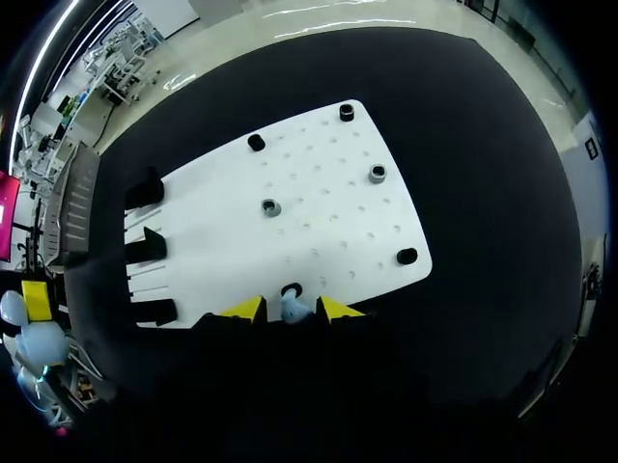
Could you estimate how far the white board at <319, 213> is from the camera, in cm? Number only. 14.5
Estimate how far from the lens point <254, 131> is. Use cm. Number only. 17.3
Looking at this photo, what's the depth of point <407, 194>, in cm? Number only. 13.5
